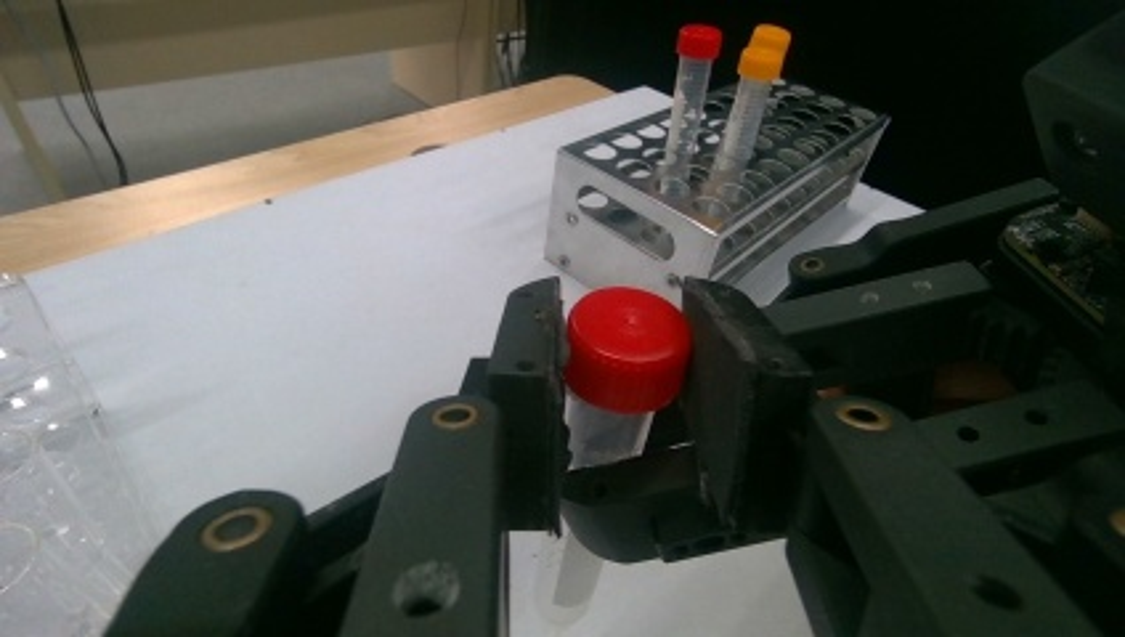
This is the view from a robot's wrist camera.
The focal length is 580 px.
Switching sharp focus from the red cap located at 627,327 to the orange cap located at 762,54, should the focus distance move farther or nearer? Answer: farther
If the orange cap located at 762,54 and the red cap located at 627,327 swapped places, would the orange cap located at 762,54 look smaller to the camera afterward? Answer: no
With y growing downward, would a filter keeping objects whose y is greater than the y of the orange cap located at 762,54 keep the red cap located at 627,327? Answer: yes
